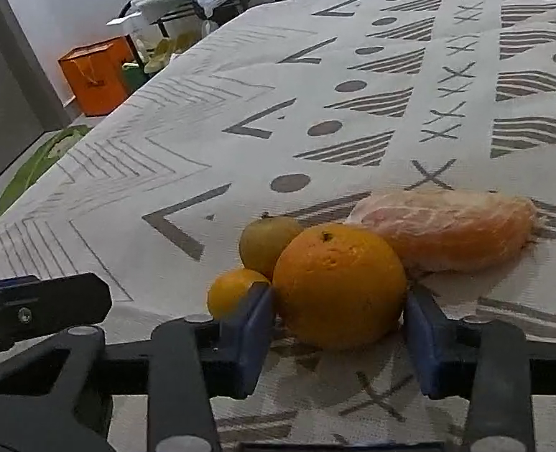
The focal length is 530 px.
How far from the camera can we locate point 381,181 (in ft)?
0.698

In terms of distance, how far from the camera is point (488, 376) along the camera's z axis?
0.248 feet

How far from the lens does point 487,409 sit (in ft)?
0.219

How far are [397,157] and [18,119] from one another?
8.898ft

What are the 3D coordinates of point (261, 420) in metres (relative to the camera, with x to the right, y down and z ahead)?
(-0.006, 0.061, 0.161)

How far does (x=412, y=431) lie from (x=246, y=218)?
0.392ft

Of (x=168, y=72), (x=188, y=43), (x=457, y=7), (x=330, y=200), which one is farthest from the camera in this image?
(x=188, y=43)

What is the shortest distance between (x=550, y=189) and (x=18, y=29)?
268.1 cm

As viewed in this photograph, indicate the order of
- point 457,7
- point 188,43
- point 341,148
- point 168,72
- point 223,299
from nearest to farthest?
1. point 223,299
2. point 341,148
3. point 457,7
4. point 168,72
5. point 188,43

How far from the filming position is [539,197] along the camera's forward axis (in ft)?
0.583

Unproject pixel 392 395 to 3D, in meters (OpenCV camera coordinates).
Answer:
(0.033, 0.051, 0.151)

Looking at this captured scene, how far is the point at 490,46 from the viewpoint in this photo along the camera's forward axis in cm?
27.2

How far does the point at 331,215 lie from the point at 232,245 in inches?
1.74

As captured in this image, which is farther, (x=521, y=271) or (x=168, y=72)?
(x=168, y=72)

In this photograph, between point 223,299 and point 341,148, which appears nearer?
point 223,299

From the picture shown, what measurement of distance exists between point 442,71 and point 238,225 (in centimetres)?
14.0

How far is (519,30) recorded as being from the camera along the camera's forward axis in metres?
0.273

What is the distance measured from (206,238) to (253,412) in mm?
90

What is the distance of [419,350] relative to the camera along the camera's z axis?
0.111 metres

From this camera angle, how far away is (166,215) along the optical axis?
0.254m

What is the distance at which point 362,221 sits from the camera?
0.183 meters

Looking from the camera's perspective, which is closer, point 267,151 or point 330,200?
point 330,200

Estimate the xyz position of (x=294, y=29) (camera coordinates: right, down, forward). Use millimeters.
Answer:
(11, -153, 401)
